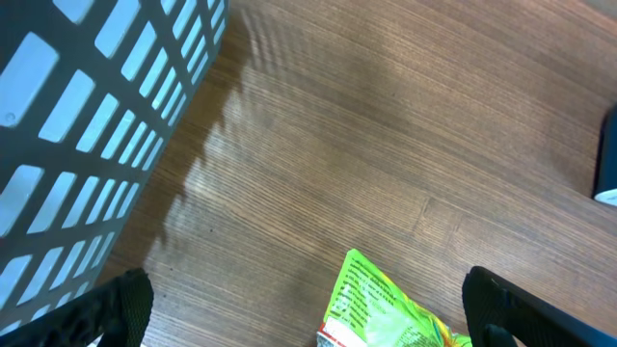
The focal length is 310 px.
<question>Work out how far the point at (253, 45) is from the camera's viewpoint. In cm, please.</question>
<answer>29.8</answer>
<question>farther from camera: the point at (174, 249) than the point at (57, 156)?</question>
<answer>yes</answer>
<question>Give me the range from the camera to the point at (306, 106). In cm, please.</question>
<answer>29.5</answer>
<question>i need the depth for the point at (194, 172)
In cm, please.</question>
<answer>27.6</answer>
<question>Give the depth of the point at (41, 300) relative to the camera. In cm, please.</question>
<answer>15.6</answer>
<question>I need to know if the point at (347, 133) is closer than 10 cm to the camera.</question>
<answer>no</answer>
